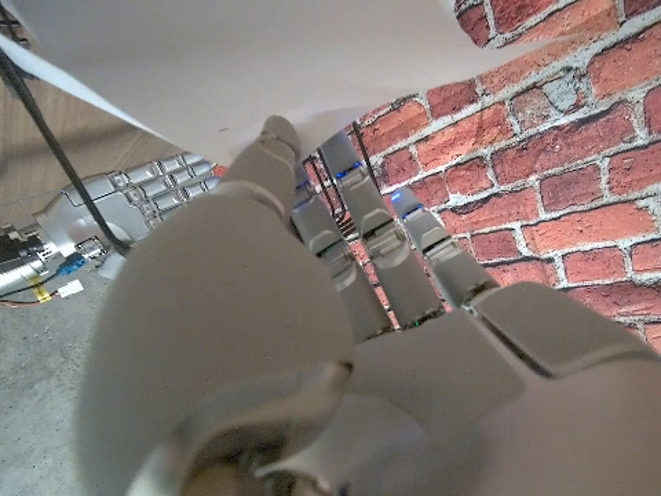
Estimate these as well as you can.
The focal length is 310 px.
### Need depth of point x=537, y=273 from the camera. I need it in centimeters. Roughly is fine. Just the number.
55

### depth from camera for point x=80, y=130
I need it in centimeters. Roughly is fine. Just the number.
42

### What depth would a depth sensor at the camera report for point x=98, y=285 in centimeters? Roughly is fine. Just the number.
82

### Tell me the distance between point x=537, y=273 and point x=572, y=153. I need it in centimeters. Roughly is fine. Just the number.
21

### Let me know the depth of point x=572, y=153. I need it in centimeters. Roughly is fine. Just the number.
44

